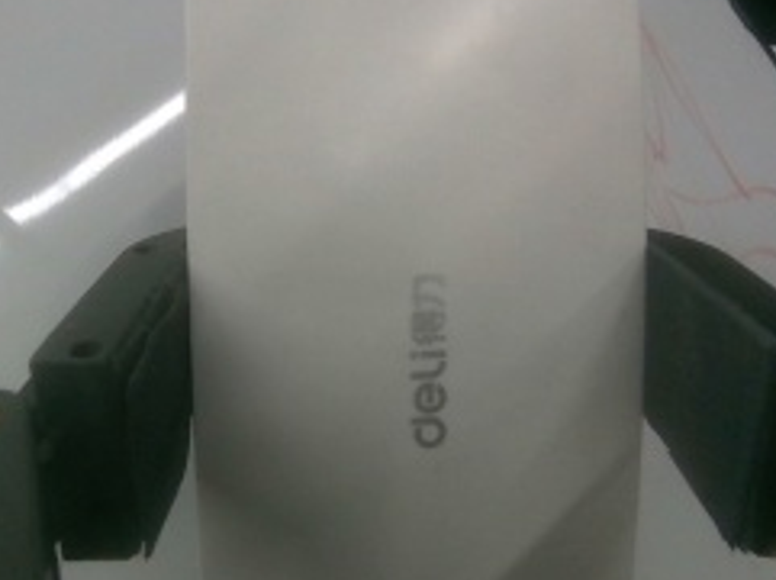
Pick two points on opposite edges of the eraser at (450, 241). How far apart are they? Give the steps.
True size ≈ 5.9 cm
Endpoints: (191, 241), (642, 241)
Size in the image = 642 - 191 = 451 px
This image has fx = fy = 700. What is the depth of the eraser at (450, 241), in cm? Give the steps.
Depth = focal length · true size / size in the image = 700 · 5.9 / 451 = 9.2 cm
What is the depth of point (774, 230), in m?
0.233
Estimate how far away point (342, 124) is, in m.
0.088
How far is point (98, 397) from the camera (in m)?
0.067
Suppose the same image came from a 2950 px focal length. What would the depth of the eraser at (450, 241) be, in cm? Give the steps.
Depth = focal length · true size / size in the image = 2950 · 5.9 / 451 = 38.6 cm
